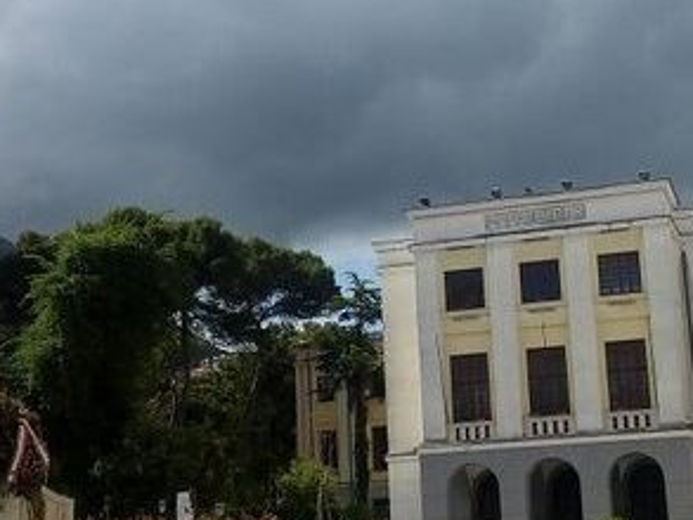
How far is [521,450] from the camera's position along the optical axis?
150 feet

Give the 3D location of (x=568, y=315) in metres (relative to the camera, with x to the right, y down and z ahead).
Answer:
(8.01, 2.00, 46.56)

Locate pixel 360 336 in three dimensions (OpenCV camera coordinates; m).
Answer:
(0.76, 3.92, 66.46)

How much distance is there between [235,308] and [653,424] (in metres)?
21.6

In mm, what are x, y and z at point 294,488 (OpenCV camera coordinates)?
(-2193, 9769, 55971)

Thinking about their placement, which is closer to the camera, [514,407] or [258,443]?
[514,407]

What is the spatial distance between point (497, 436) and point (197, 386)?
17.2 m

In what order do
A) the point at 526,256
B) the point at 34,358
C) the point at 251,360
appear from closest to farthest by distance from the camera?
the point at 34,358
the point at 526,256
the point at 251,360

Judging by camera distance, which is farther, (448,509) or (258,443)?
(258,443)

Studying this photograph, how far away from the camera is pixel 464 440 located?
46.9m

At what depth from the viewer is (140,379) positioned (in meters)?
41.1

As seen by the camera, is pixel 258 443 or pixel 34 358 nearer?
pixel 34 358

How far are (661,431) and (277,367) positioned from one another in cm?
2315

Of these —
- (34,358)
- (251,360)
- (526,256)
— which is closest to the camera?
(34,358)

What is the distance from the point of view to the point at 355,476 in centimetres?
7076

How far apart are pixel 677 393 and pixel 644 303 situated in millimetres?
3385

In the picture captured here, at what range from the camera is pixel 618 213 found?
46828 mm

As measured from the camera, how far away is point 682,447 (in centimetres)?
4396

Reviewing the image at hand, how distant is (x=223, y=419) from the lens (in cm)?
5468

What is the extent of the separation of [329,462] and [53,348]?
36.0 metres

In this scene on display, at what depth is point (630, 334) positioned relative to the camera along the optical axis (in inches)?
1803

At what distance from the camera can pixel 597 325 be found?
46.1 metres

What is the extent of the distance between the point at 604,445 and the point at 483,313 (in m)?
6.59
